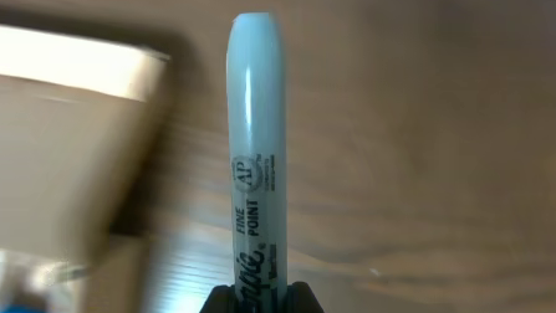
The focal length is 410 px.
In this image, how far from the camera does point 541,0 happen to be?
11.69 inches

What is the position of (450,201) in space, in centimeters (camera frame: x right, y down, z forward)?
(12.6, 3.3, 29.9)

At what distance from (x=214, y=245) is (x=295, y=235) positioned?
6.1 cm

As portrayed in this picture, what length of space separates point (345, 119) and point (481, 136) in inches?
3.93

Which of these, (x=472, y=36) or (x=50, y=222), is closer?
(x=50, y=222)

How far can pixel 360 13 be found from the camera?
299 mm

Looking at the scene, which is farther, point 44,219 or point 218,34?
point 218,34

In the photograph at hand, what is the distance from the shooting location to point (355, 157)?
30.0 centimetres

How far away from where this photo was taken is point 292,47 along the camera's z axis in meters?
0.300

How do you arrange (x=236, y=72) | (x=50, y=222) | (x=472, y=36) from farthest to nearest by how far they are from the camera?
(x=472, y=36)
(x=50, y=222)
(x=236, y=72)

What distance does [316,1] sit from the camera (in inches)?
11.81

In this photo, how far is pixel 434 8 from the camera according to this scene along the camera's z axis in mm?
298

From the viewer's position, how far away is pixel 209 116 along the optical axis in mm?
302

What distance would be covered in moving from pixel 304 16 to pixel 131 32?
5.13 inches

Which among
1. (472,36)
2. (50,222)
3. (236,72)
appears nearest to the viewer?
(236,72)

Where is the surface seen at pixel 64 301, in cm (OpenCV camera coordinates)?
(-11.1, 7.5, 20.2)

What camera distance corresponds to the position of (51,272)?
0.978 feet

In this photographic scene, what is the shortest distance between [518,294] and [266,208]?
11.70 inches

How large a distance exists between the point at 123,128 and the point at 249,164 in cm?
21.6

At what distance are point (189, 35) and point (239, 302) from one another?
0.842ft

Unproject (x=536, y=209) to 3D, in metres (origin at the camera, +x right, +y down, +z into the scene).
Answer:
(0.188, 0.039, 0.298)

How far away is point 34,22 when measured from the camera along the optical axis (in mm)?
304

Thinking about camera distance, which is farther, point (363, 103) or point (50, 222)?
point (363, 103)
